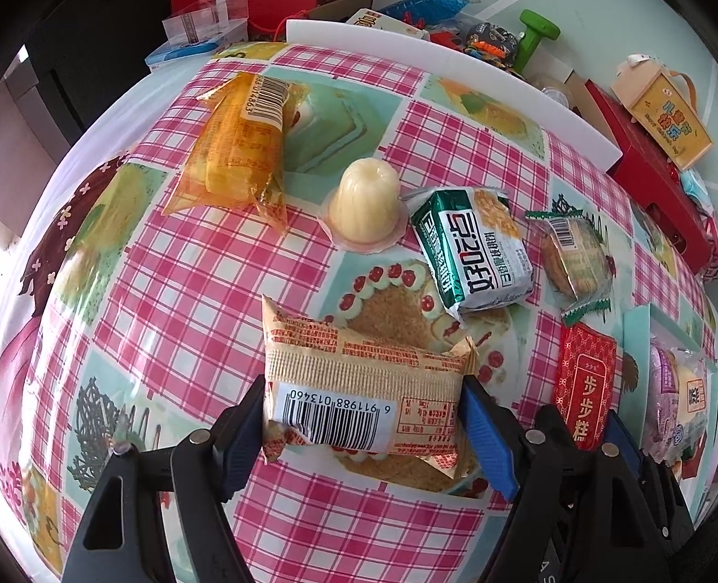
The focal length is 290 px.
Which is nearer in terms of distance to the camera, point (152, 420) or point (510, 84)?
point (152, 420)

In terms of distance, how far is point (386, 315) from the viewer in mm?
140

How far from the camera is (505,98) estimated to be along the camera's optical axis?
216mm

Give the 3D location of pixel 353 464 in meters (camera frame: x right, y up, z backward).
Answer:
(-0.003, -0.079, -0.114)

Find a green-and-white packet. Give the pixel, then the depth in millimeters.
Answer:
(472, 250), 128 millimeters

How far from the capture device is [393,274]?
0.484ft

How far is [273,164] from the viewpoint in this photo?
0.422ft

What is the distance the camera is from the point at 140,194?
0.15 meters

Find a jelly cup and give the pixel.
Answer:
(365, 203)

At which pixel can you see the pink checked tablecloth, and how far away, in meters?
(178,287), 0.132 meters

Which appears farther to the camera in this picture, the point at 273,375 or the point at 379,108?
the point at 379,108

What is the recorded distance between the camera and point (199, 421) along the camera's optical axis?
11.2 cm

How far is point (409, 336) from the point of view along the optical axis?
13.8 cm

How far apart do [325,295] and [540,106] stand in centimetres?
28.8

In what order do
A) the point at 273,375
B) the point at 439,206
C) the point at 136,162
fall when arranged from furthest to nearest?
the point at 136,162 > the point at 439,206 > the point at 273,375

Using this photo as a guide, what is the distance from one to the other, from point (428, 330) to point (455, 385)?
0.04 meters

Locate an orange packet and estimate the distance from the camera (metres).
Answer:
(239,142), 0.111 metres

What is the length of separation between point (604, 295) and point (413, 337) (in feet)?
0.46

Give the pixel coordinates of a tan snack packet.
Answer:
(365, 394)

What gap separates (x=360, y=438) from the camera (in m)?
0.09

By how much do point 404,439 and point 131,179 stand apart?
23.4 cm

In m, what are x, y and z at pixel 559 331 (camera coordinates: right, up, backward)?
(0.127, -0.024, -0.149)
